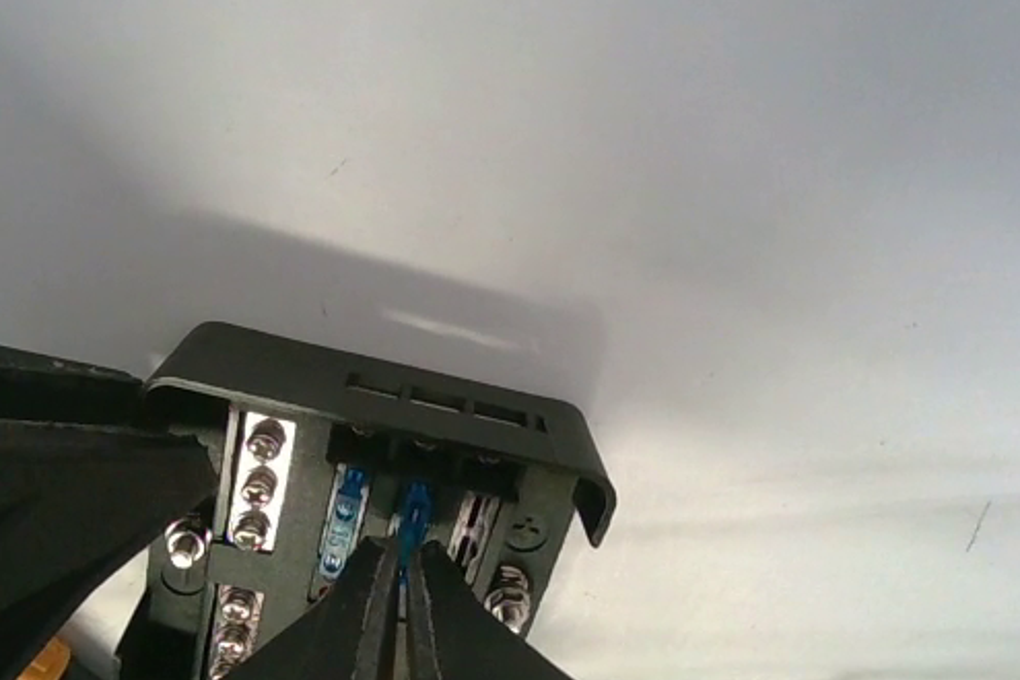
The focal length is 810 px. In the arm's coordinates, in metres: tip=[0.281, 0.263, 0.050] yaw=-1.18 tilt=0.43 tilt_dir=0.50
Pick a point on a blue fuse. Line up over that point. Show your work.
Blue fuse: at (353, 483)
Spot straight below the gripper: (389, 529)
Offset right in the image ≈ -0.006 m
Offset up in the image ≈ 0.011 m
Image right, in the arm's axes = (cos(yaw), sin(yaw)) = (cos(-1.18), sin(-1.18)) = (0.381, -0.925)
Image up, in the arm's axes = (-sin(yaw), cos(yaw)) = (0.925, 0.381)
Move = offset right · image right + offset up · image up = -0.006 · (0.381, -0.925) + 0.011 · (0.925, 0.381) = (0.008, 0.010) m
Target = tip + move = (0.281, 0.263) + (0.008, 0.010) = (0.289, 0.273) m
Length of the move = √(0.008² + 0.010²) = 0.013 m
Lined up already (within 0.02 m)? 0.013 < 0.02, so yes
